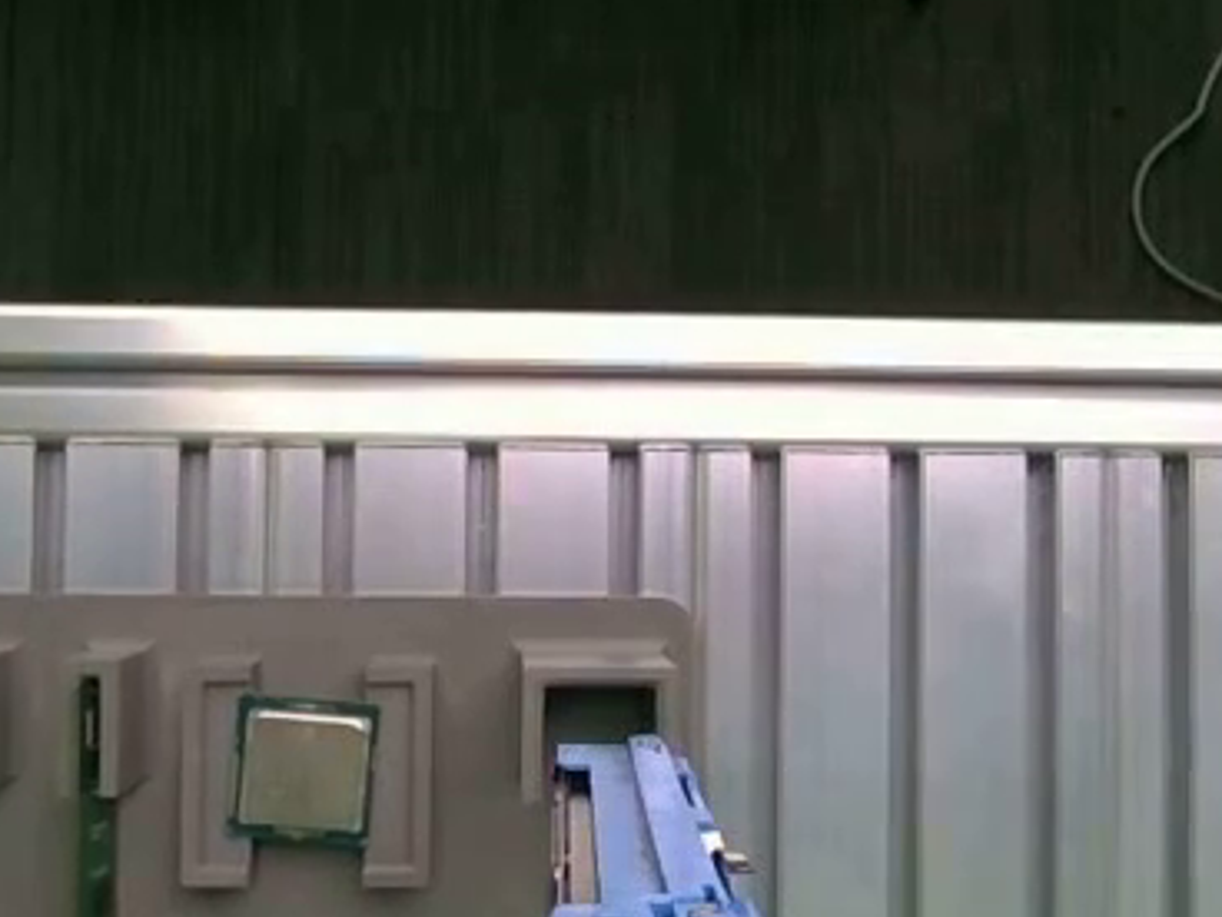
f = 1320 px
Between the square CPU chip near (303, 752) and the narrow green circuit board near (97, 815), how far is it?

5.4 cm.

The square CPU chip width?

3.3 cm.

How far back from the lens is the narrow green circuit board near (97, 815)?

33.5 cm.

